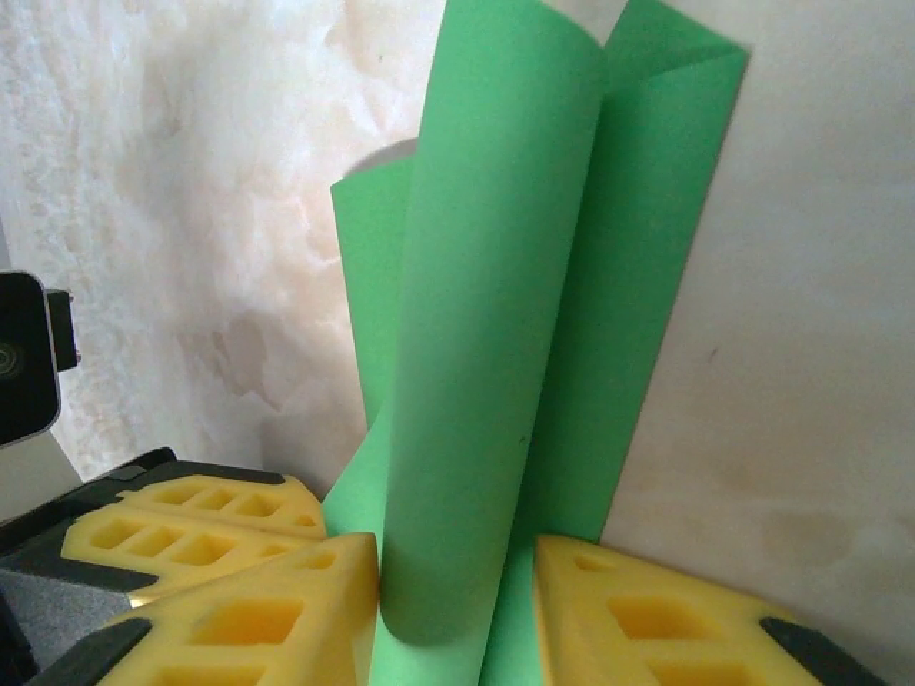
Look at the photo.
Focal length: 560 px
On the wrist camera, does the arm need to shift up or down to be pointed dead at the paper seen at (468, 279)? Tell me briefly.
Up from the camera's view.
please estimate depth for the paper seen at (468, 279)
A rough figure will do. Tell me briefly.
Somewhere near 7 centimeters.
